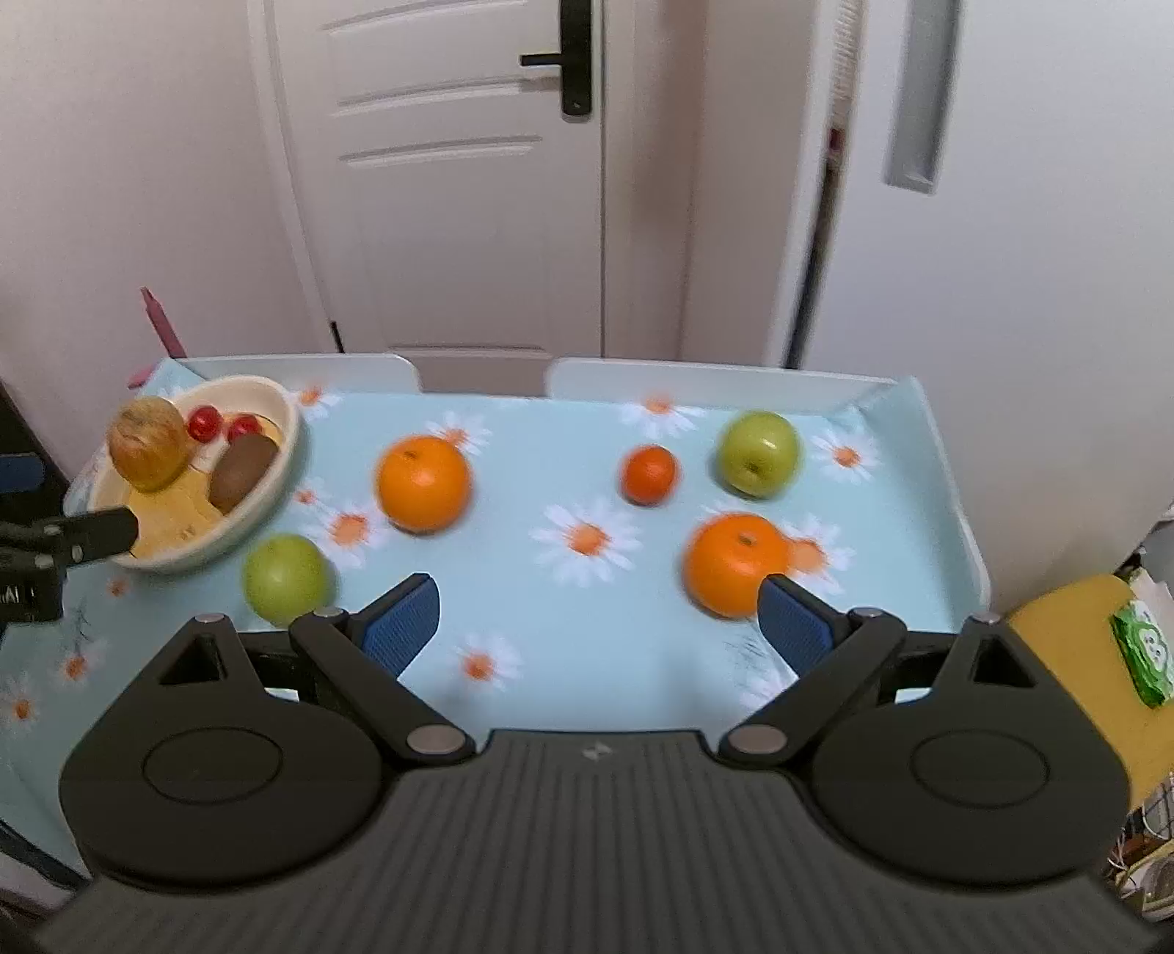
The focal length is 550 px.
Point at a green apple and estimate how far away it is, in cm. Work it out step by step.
Position in the image: (760, 445)
Endpoints: (728, 484), (789, 423)
Apparent span = sqrt((789 - 728)^2 + (484 - 423)^2) = 86 px
Actual span ≈ 5.5 cm
Distance = focal length * actual span / apparent span = 550 * 5.5 / 86 = 35.2 cm
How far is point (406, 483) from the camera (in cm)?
30.5
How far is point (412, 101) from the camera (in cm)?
98.8
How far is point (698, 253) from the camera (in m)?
1.012
